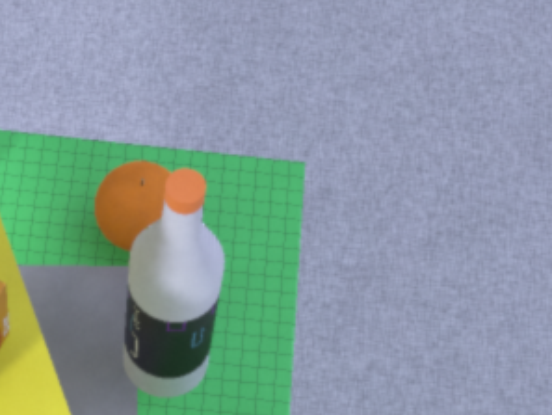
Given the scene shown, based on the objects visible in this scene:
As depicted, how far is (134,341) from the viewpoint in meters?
1.483

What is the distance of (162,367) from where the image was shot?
4.905 feet

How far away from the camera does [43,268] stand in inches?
62.99

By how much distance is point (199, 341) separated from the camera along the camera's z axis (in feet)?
4.826

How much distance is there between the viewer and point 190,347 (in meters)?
1.469

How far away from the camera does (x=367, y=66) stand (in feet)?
9.416

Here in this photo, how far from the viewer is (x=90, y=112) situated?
9.087 feet

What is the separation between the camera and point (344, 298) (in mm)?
2651
